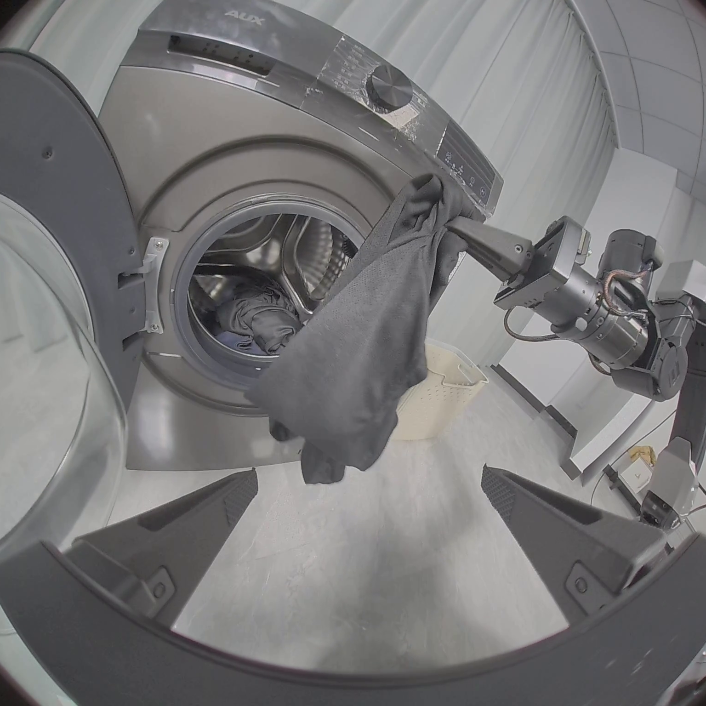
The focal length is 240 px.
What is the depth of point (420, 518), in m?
0.649
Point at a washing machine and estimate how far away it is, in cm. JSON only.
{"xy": [250, 143], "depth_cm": 19.3}
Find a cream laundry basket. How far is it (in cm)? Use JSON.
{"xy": [430, 405], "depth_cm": 84.0}
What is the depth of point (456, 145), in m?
0.278
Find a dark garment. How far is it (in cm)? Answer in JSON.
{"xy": [259, 310], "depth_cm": 49.1}
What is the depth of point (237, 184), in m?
0.219
